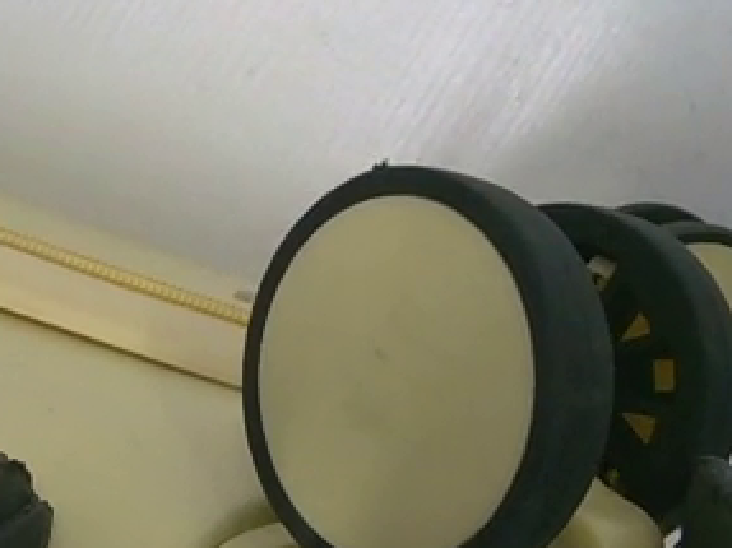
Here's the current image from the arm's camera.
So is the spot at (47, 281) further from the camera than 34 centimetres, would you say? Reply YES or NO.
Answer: NO
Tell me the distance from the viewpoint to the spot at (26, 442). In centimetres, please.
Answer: About 17.8 centimetres.
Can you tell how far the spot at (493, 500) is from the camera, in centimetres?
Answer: Close to 13.0 centimetres.
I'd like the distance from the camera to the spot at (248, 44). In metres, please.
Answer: The camera is 0.340 metres from the spot at (248, 44).
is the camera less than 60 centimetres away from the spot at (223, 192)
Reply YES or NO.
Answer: YES
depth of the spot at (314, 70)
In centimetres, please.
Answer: Maybe 33.7 centimetres.
